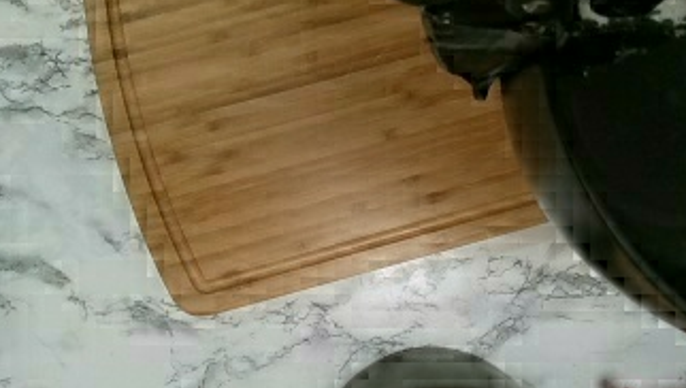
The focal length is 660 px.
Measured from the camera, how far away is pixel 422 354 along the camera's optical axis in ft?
1.445

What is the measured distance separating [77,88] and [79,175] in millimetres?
63

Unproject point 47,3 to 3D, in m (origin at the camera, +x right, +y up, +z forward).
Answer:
(-0.212, 0.137, 0.492)

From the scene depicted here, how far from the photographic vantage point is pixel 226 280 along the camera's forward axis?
45.4 centimetres

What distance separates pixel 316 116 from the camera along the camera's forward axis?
18.02 inches

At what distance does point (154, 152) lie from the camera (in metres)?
0.461

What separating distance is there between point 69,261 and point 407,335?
24.4cm

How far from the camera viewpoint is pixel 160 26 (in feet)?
1.527

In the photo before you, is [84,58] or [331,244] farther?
[84,58]

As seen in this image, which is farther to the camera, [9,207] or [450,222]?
[9,207]

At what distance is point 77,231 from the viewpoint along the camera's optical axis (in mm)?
479

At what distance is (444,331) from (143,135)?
249mm

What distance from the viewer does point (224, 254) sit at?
0.454 meters

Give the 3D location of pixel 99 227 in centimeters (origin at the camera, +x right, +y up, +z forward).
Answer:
(-17.1, -2.3, 47.8)

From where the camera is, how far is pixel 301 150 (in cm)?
45.6

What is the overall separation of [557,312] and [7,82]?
42.5cm

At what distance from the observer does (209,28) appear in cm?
46.4

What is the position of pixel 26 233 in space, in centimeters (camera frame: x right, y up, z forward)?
(-22.2, -2.8, 48.1)

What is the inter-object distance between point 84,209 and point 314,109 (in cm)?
17.8

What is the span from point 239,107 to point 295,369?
187 mm
